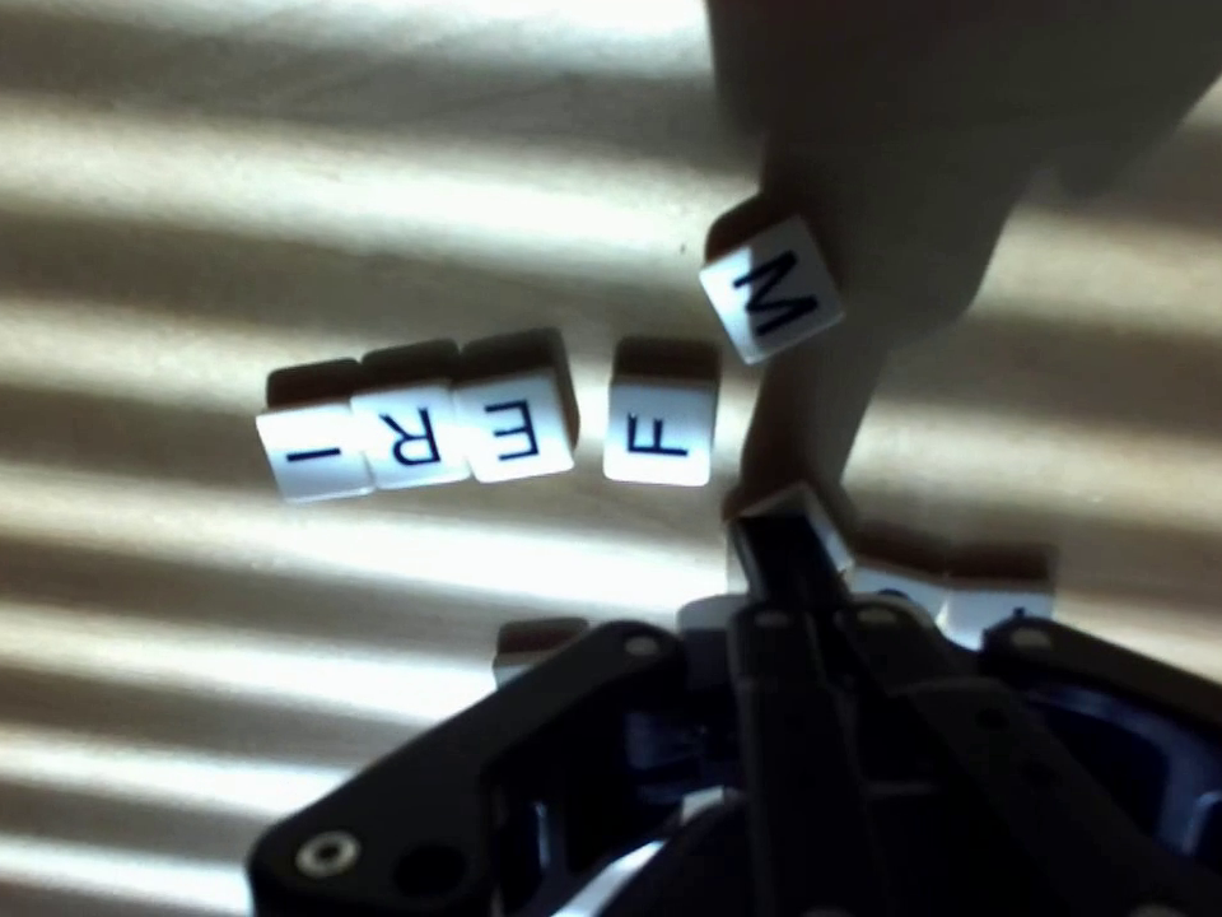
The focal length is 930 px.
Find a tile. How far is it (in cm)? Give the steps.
Position in the image: (769, 284)
Opposite edges: (719, 318), (824, 265)
Apparent span = √((824 - 719)² + (318 - 265)²) = 118 px
Actual span ≈ 1.8 cm
Depth = focal length × actual span / apparent span = 930 × 1.8 / 118 = 14.2 cm
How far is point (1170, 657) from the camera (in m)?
0.177
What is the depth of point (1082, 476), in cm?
16.4
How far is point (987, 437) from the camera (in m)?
0.163
